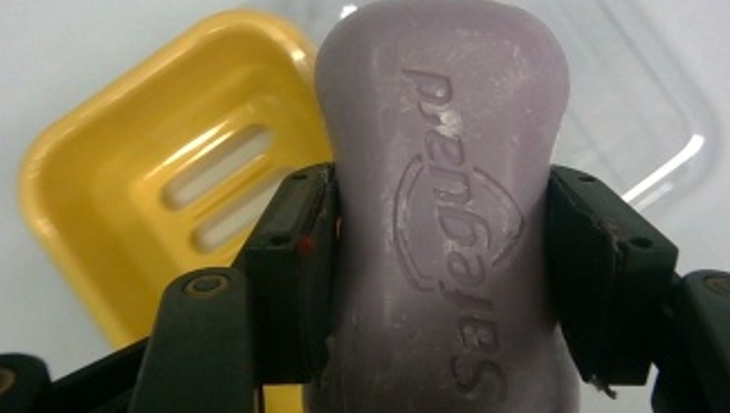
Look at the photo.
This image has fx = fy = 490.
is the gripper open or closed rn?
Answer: It's closed on a bar of soap.
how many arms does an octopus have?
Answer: eight arms
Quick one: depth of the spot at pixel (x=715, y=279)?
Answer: I'd say 6.6 cm.
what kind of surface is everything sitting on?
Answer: It's a plain, pale whitish surface.
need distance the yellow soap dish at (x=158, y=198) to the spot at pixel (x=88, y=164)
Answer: Roughly 2.2 cm.
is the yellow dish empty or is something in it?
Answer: looks empty
